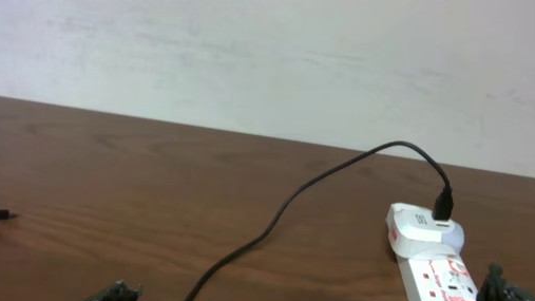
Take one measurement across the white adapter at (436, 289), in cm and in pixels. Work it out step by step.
True size ≈ 6.0 cm
Opposite edges: (408, 297), (472, 281)
Apparent size = √((472 − 408)² + (297 − 281)²) = 66 px
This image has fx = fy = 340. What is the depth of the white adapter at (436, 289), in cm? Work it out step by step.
Depth = focal length × true size / apparent size = 340 × 6.0 / 66 = 30.9 cm
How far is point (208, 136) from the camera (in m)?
0.589
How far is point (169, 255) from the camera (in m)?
0.338
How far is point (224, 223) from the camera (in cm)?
39.1
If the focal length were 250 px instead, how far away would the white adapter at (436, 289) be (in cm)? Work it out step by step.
Depth = focal length × true size / apparent size = 250 × 6.0 / 66 = 22.7 cm
